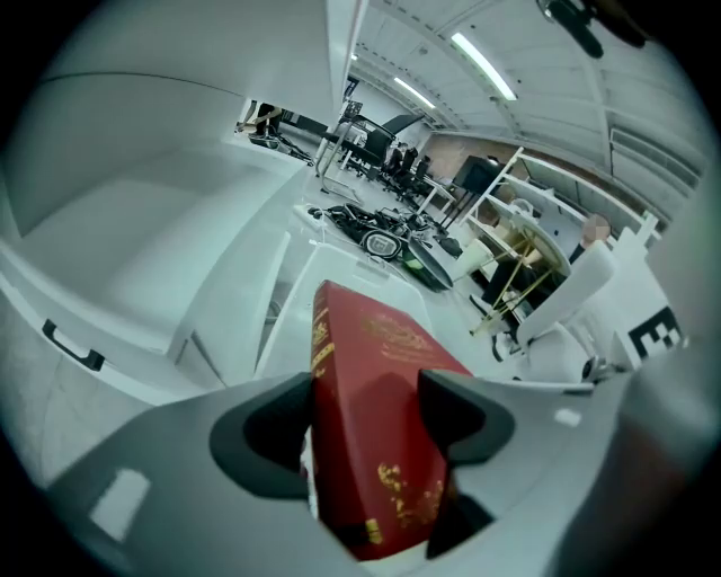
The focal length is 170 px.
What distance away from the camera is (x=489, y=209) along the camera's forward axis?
2.425m

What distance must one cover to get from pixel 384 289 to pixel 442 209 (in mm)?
3842

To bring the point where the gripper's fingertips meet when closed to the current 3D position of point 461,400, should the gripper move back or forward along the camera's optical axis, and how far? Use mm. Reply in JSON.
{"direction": "back", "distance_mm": 55}

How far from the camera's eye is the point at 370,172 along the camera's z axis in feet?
11.286

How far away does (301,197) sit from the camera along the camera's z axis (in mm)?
939

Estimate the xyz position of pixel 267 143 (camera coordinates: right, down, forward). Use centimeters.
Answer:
(-107.1, -157.9, 136.3)

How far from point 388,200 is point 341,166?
3.438 ft

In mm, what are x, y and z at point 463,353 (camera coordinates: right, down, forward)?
(452, 303, 695)

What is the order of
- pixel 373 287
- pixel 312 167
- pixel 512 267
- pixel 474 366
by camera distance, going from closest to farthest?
pixel 373 287, pixel 474 366, pixel 512 267, pixel 312 167

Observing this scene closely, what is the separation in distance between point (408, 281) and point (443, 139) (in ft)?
19.264

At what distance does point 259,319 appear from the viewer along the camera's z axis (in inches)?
10.97

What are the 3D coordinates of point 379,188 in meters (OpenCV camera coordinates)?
(0.268, -1.997, 3.119)

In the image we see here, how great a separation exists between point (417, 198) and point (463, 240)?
2.406 metres

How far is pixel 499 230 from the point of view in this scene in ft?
5.862

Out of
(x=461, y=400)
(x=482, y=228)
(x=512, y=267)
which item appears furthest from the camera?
(x=482, y=228)

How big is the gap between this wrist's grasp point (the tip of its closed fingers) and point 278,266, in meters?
0.368

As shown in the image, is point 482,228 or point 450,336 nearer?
point 450,336

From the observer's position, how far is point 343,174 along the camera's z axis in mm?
2323

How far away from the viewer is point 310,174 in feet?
4.757

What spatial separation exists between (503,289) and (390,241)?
1.019 m

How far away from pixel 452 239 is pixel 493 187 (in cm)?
104.1

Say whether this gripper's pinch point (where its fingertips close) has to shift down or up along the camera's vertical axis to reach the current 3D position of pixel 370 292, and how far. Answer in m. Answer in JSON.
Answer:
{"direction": "up", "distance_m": 0.043}

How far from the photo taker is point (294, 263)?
0.543 m

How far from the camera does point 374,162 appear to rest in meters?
1.160

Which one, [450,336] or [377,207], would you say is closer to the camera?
[450,336]

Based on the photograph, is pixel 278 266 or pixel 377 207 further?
pixel 377 207

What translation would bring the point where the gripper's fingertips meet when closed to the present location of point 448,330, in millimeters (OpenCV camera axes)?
(396, 155, 655)
